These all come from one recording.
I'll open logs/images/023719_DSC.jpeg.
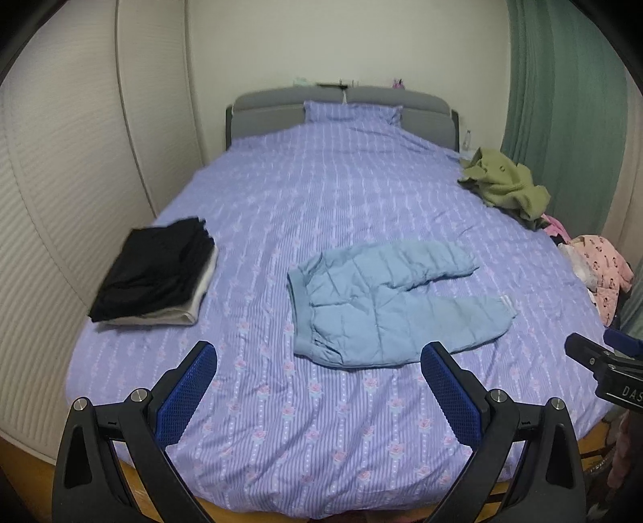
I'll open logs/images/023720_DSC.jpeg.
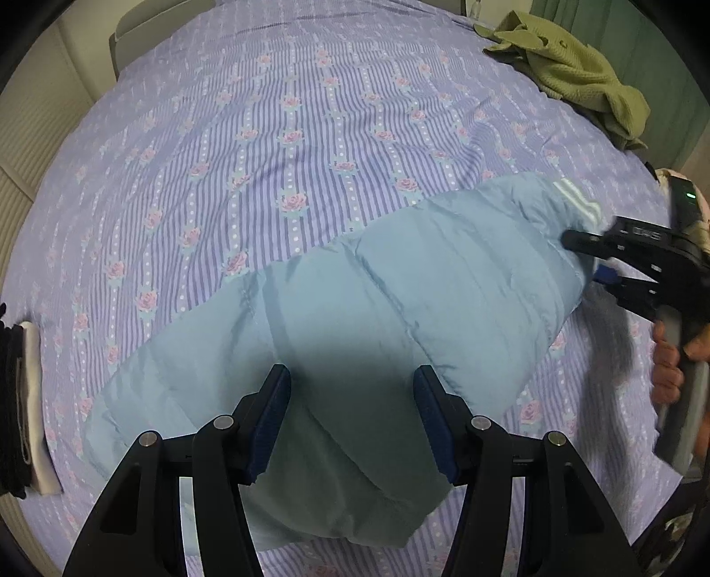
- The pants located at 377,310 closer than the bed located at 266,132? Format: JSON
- {"answer": true}
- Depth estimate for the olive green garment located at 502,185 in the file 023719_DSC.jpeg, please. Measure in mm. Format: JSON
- {"answer_mm": 797}
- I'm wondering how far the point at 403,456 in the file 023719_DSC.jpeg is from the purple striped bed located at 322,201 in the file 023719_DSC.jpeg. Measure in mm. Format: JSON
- {"answer_mm": 754}
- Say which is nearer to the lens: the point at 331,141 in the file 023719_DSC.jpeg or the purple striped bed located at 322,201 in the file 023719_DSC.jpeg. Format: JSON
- {"answer": "purple striped bed located at 322,201 in the file 023719_DSC.jpeg"}
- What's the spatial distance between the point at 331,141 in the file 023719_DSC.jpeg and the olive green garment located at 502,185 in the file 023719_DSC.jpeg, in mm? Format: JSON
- {"answer_mm": 953}
